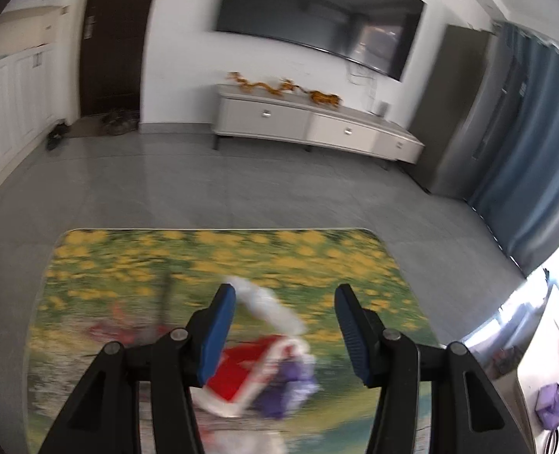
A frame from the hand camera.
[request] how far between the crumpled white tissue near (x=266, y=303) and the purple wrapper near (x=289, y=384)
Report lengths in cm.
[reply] 9.9
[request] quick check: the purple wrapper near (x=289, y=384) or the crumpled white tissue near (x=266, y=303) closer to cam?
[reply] purple wrapper
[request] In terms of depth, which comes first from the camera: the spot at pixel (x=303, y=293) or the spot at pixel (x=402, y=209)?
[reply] spot at pixel (x=303, y=293)
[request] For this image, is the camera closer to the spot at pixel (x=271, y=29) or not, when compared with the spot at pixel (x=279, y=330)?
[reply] no
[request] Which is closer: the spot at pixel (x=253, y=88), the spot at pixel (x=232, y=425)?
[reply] spot at pixel (x=232, y=425)
